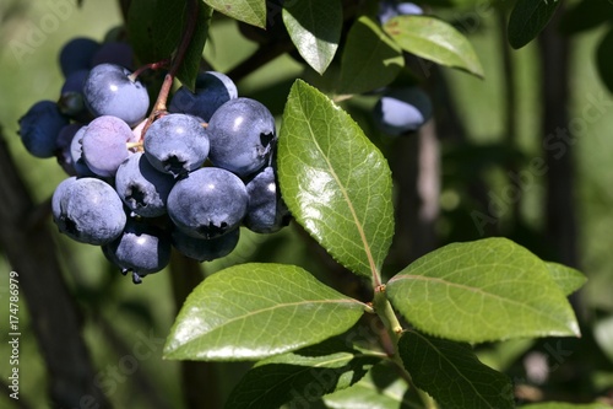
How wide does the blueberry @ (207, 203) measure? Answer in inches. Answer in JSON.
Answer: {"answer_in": 0.6}
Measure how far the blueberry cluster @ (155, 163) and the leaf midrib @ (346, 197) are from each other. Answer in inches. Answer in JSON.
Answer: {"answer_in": 1.6}
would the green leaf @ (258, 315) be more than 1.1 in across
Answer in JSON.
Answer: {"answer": false}
